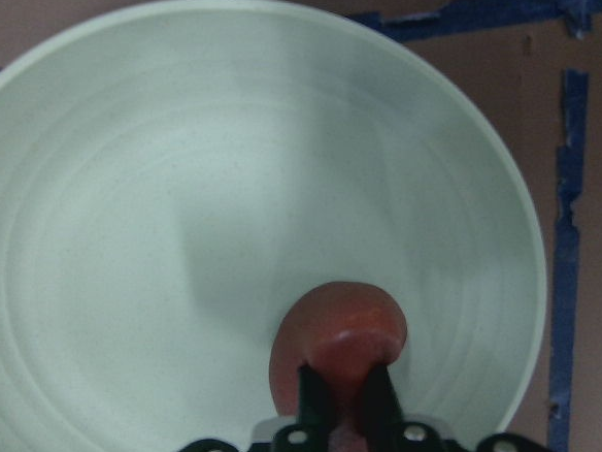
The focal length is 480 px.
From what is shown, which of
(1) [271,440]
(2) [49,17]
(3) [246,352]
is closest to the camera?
(1) [271,440]

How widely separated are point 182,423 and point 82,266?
0.076m

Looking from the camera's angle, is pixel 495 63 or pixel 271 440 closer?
pixel 271 440

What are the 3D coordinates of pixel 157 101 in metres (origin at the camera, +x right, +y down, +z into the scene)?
(-0.046, -0.040, 0.152)

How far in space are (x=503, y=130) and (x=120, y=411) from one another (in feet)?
0.589

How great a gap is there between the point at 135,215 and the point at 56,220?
0.087 ft

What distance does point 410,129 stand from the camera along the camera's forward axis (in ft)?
0.517

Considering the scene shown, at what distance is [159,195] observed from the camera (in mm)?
165

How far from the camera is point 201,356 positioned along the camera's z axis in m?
0.185

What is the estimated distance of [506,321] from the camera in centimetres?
17.5

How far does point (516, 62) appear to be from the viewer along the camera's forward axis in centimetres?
16.1

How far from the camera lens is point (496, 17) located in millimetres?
156

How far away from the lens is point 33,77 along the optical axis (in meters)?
0.135

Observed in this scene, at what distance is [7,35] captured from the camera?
0.149 m

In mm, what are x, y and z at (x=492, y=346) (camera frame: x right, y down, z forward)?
(72, 45, 179)

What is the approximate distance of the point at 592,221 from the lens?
0.182m

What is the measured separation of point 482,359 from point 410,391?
0.105 ft

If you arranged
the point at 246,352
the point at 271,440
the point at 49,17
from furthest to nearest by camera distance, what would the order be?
the point at 246,352
the point at 49,17
the point at 271,440

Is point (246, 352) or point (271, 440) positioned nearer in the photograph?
point (271, 440)

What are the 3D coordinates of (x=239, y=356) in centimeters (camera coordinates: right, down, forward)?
(-2.4, 5.1, 18.6)

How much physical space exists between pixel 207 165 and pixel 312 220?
41 millimetres

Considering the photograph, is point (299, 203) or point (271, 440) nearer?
point (271, 440)

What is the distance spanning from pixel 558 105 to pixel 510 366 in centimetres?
9.6
